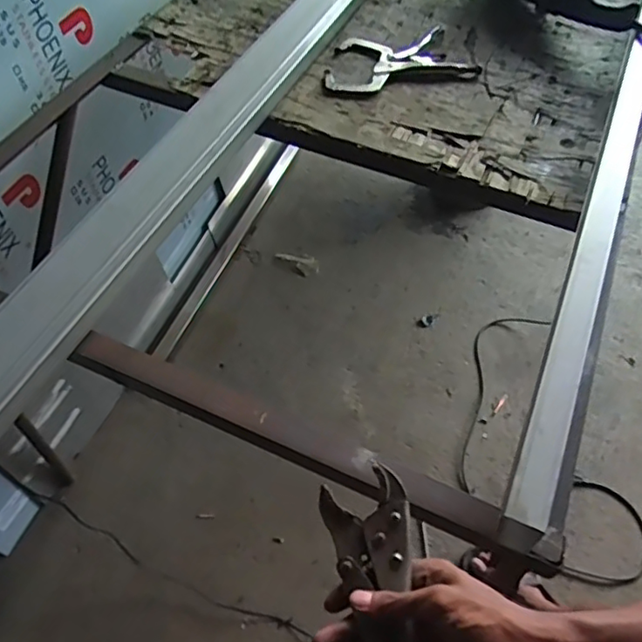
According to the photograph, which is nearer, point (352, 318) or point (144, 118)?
point (144, 118)

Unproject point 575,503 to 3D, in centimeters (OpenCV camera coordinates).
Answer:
(61.6, 44.3, 140.0)

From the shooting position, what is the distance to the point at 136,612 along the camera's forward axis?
125.1 cm

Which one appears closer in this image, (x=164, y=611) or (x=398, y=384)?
(x=164, y=611)

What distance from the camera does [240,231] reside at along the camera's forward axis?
195.7 centimetres

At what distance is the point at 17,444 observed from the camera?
49.92 inches

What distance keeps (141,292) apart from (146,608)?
841 mm

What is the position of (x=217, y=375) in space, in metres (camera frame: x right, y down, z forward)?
(-0.282, 0.150, 1.593)

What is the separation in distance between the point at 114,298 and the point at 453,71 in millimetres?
1101

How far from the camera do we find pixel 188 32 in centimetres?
111.6

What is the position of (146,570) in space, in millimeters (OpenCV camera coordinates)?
(-393, 559, 1295)

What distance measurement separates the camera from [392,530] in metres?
0.43

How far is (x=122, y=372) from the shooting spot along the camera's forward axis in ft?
2.26

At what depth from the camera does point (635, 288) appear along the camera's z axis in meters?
1.81

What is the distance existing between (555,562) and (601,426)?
1105mm

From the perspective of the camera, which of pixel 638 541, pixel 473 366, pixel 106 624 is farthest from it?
pixel 473 366

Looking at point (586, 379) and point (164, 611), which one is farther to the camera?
point (164, 611)

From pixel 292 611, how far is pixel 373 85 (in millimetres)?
1096

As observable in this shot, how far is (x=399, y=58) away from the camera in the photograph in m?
1.07

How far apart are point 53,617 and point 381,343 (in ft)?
3.46

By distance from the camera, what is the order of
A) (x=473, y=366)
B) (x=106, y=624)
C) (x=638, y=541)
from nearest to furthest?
(x=106, y=624)
(x=638, y=541)
(x=473, y=366)

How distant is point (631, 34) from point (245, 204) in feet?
4.00

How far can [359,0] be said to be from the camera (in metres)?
1.23
